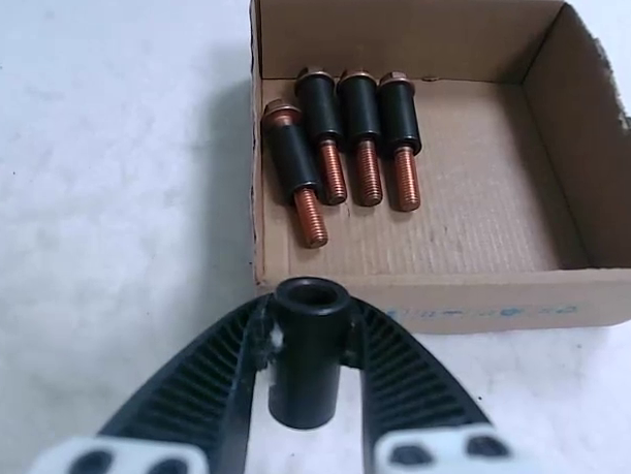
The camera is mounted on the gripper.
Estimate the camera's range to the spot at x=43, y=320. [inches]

7.2 in.

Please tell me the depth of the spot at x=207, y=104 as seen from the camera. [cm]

24.0 cm.

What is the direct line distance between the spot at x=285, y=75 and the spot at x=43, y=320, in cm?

15.9 cm.

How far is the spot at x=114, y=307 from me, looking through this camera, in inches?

7.3 in.

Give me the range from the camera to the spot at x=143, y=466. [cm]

7.1 cm.

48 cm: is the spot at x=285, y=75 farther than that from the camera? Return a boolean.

False

